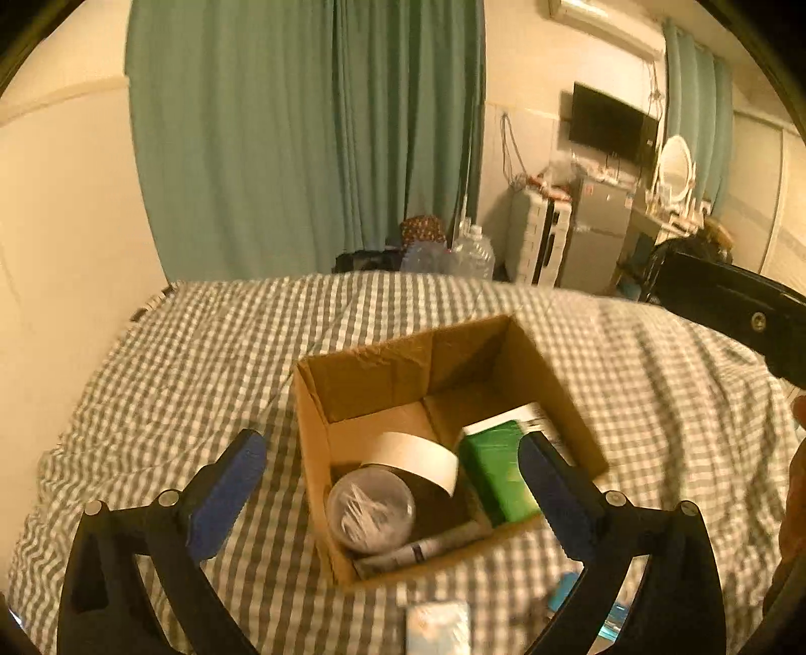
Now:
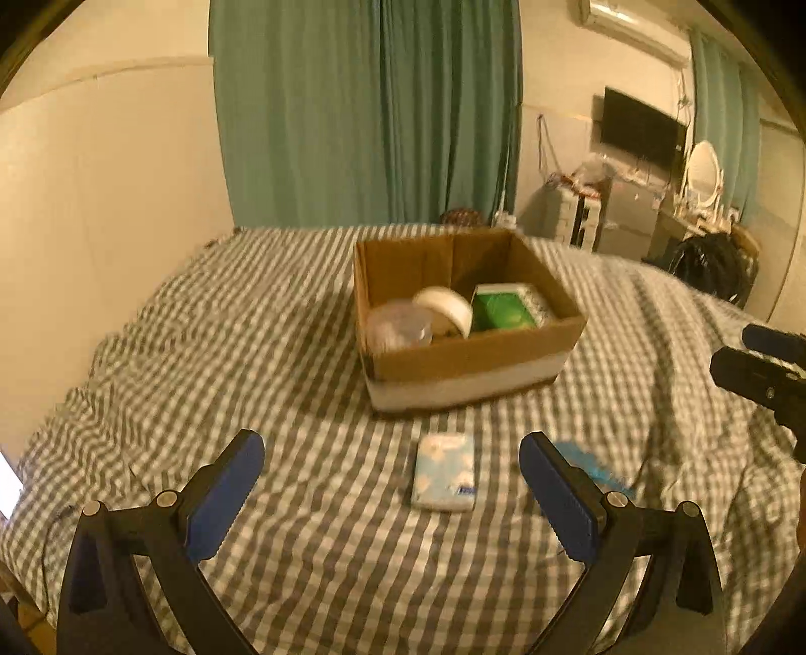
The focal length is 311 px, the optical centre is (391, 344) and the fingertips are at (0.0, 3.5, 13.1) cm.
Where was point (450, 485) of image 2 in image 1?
out of view
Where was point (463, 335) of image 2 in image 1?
[448, 497]
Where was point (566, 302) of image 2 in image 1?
[585, 437]
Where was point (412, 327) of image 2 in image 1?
[387, 509]
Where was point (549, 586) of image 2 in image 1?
out of view
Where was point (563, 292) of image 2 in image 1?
[581, 422]
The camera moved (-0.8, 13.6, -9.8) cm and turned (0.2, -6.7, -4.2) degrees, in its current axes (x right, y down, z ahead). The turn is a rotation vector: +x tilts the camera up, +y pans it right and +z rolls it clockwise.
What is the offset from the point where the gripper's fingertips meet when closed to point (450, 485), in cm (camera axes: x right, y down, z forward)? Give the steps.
In image 1: out of view, so can't triangulate
Estimated depth: about 23.7 cm
Right of the camera: about 4.9 cm
Down from the camera: about 11.7 cm
Offset = (right, down, depth) - fingertips = (4.9, 11.7, 23.7) - (0.0, 3.5, 13.1) = (4.9, 8.2, 10.6) cm
Between the fingers? no
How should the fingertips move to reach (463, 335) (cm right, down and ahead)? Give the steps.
In image 1: (448, 497)
Lens distortion: too large to triangulate
Estimated depth: about 29.8 cm
Right of the camera = (x - centre x) * depth / focal length = (463 - 391) * 29.8 / 311 = 6.9 cm
Down from the camera = (y - centre y) * depth / focal length = (335 - 344) * 29.8 / 311 = -0.9 cm
Offset = (right, down, depth) - fingertips = (6.9, -0.9, 29.8) - (0.0, 3.5, 13.1) = (6.9, -4.4, 16.7) cm
Between the fingers? no
